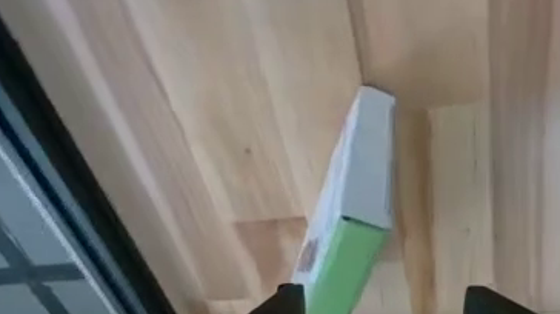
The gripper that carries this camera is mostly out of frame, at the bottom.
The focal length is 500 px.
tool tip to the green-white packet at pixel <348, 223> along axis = 2.5 centimeters
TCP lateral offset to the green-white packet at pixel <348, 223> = left 0.8 centimeters
